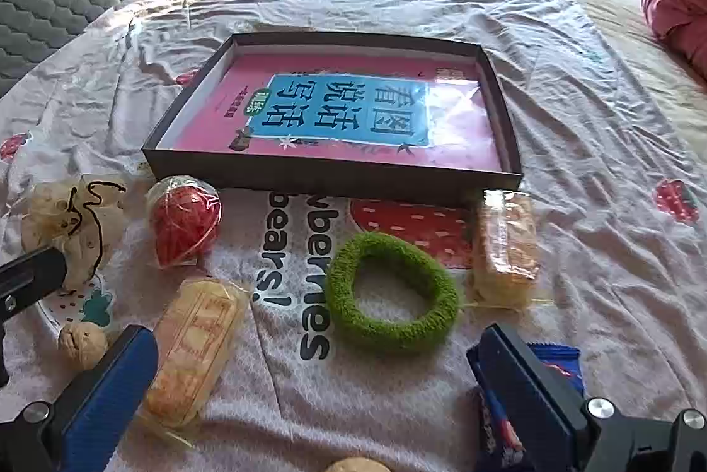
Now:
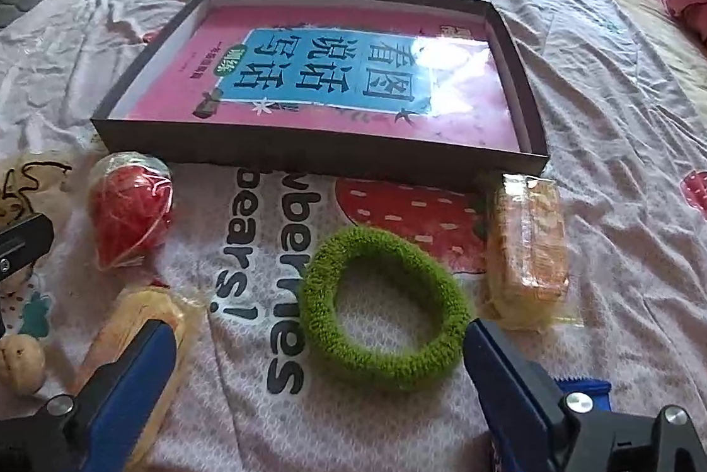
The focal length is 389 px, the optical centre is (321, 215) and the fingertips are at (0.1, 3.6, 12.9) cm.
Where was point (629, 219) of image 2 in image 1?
[598, 223]
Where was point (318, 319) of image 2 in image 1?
[340, 299]
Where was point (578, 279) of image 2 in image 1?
[550, 272]
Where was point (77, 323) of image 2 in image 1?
[138, 312]
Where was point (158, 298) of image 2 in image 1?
[214, 287]
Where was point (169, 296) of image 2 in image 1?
[223, 285]
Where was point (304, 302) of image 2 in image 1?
[328, 290]
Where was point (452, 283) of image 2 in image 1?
[443, 272]
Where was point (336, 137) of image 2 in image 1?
[349, 165]
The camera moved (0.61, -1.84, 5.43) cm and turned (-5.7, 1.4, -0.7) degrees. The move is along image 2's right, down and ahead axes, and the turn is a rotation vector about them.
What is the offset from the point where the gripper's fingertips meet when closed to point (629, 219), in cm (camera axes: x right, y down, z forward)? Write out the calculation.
In image 1: (598, 223)
Lens distortion: too large to triangulate
Estimated depth ~ 20.0 cm
Right of the camera ~ 20.8 cm
Down from the camera ~ 0.2 cm
Offset = (right, down, depth) - fingertips = (20.8, 0.2, 20.0) - (0.1, 3.6, 12.9) = (20.7, -3.4, 7.1) cm
Between the fingers? no
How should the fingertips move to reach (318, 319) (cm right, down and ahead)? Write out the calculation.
In image 1: (340, 299)
Lens distortion: small
Without the rotation = (340, 299) rotated by (5.7, -1.4, 0.7) degrees = (329, 259)
Shift in y = 259 - 319 = -60 px
Pixels from centre = 259 - 215 = 44 px
Depth = (focal length * move down - pixels from centre * move ahead) / shift = (389 * (-1.84) - 44 * 5.43) / (-60) = (-715.76 - 238.92) / (-60) = -954.68 / (-60) = 15.9 cm
Right of the camera = (x - centre x) * depth / focal length = (318 - 321) * 15.9 / 389 = -0.1 cm
Down from the camera = (y - centre y) * depth / focal length = (319 - 215) * 15.9 / 389 = 4.3 cm
Offset = (right, down, depth) - fingertips = (-0.1, 4.3, 15.9) - (0.1, 3.6, 12.9) = (-0.2, 0.7, 3.0) cm
Between the fingers? no
